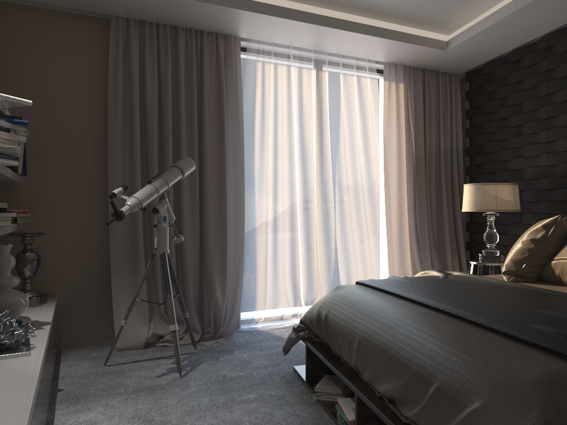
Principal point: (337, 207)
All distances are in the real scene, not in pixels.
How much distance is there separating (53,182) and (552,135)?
3895 millimetres

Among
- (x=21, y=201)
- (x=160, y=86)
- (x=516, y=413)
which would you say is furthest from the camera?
(x=160, y=86)

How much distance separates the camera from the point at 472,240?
5.10 meters

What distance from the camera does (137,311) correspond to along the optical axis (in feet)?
12.0

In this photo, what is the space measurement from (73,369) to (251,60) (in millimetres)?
2736

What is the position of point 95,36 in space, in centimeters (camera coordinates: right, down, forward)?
(-184, -130, 371)

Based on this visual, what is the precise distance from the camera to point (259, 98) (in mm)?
4283

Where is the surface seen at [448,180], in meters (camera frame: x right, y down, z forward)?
(1.18, -0.29, 5.17)

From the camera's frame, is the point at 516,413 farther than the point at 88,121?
No

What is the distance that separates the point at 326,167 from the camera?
14.9ft

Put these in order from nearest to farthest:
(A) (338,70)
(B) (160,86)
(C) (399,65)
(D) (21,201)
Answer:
(D) (21,201) < (B) (160,86) < (A) (338,70) < (C) (399,65)

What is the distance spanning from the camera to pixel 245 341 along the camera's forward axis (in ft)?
12.4

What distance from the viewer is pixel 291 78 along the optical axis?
4.36 meters

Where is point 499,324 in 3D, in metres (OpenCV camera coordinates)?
(0.57, 0.41, 1.71)

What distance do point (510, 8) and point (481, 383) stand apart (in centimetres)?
314

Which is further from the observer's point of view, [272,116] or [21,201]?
[272,116]

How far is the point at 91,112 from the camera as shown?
369 centimetres

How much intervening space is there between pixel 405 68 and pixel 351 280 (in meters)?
2.22

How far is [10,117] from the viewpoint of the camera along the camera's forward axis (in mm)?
2581

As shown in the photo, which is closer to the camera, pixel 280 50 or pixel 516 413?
pixel 516 413

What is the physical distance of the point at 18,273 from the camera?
127 inches

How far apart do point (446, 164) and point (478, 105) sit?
0.68 metres

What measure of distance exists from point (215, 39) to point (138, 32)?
1.99 ft
